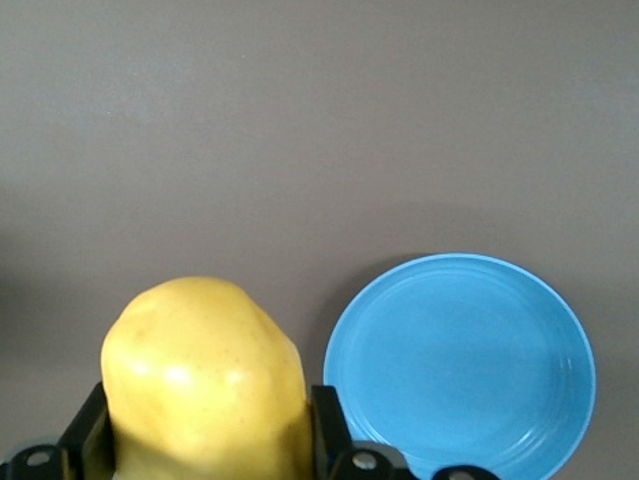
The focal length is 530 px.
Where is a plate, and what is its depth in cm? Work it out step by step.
Position in the image: (459, 368)
Edges: (353, 300), (581, 440)
Size in the image = sqrt((581 - 353)**2 + (440 - 300)**2) = 268 px
Actual size ~ 19.5 cm
Depth = focal length * actual size / size in the image = 530 * 19.5 / 268 = 38.6 cm
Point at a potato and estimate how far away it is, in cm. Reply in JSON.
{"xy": [206, 400], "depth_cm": 12.4}
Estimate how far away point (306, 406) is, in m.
0.14
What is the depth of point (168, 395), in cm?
12.5
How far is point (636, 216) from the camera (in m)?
0.39
